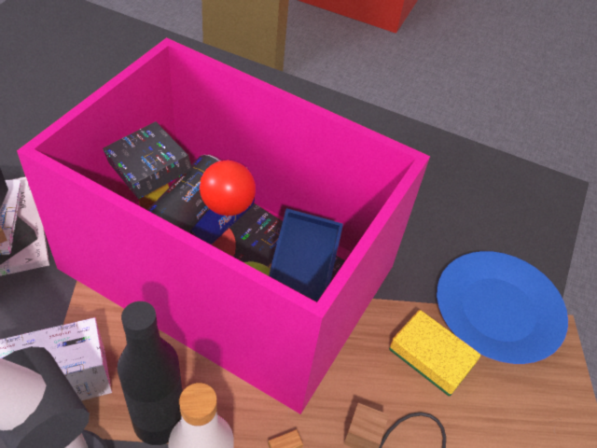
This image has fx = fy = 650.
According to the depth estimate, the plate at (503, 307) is 89 centimeters from the camera.
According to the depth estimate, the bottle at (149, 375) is 61 centimeters from the camera.
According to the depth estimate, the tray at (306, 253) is 78 centimeters from the camera.
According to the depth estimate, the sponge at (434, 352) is 80 centimeters from the camera.
